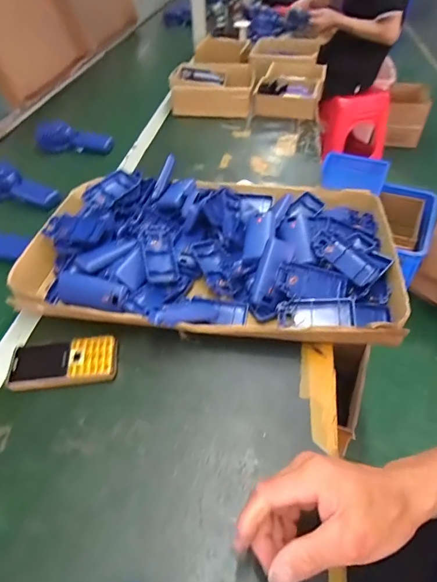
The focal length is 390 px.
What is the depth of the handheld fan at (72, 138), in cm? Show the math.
Endpoints: (34, 136), (112, 137)
Actual size: about 18.4 cm
Size in pixels = sqrt((112 - 34)^2 + (137 - 136)^2) = 78 px
Depth = focal length * actual size / size in pixels = 390 * 18.4 / 78 = 92.0 cm
